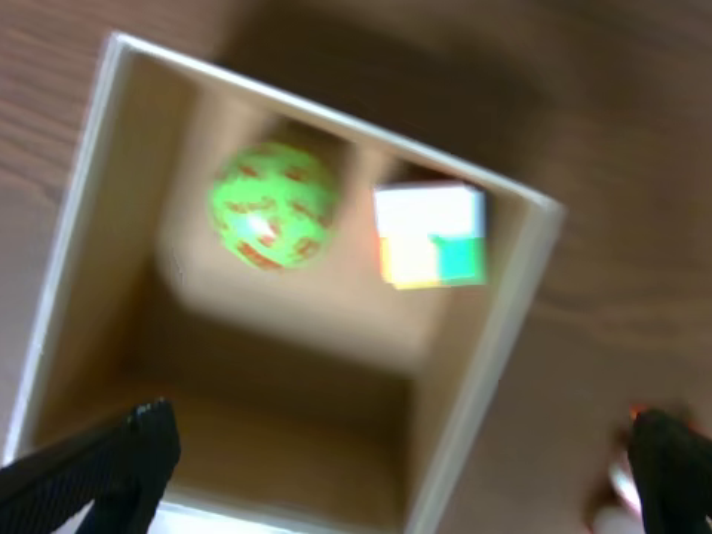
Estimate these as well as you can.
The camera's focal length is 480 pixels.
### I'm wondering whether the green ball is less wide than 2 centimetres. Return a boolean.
false

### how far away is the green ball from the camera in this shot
roughly 22.8 centimetres

